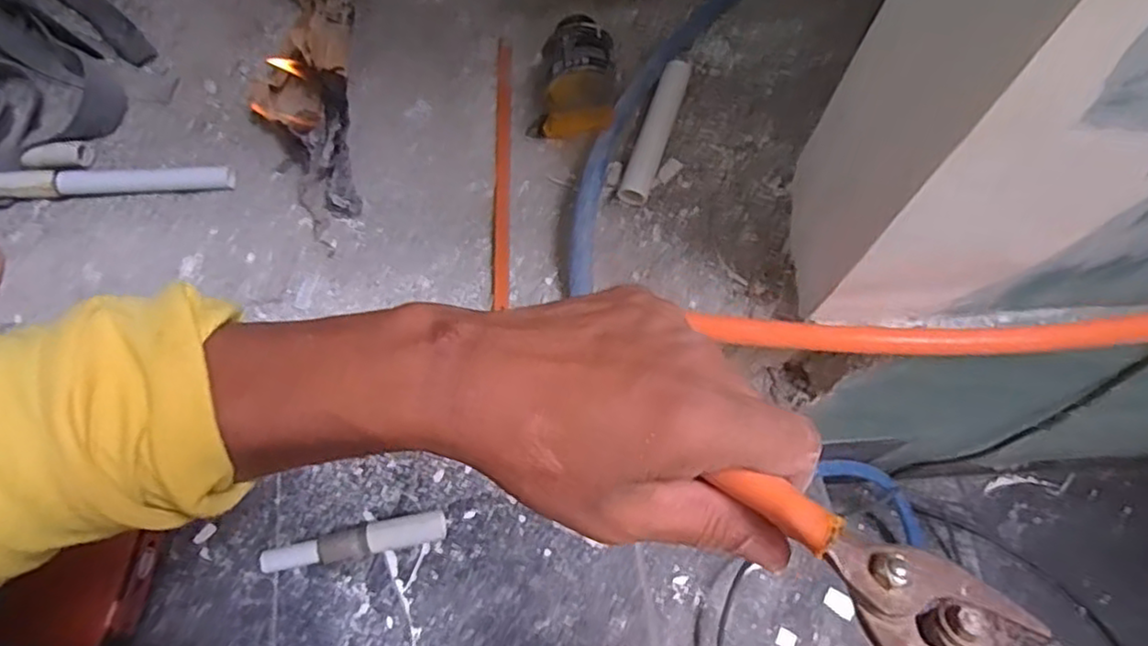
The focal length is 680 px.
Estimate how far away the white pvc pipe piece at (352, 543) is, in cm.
60.7
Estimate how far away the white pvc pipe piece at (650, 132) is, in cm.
61.4
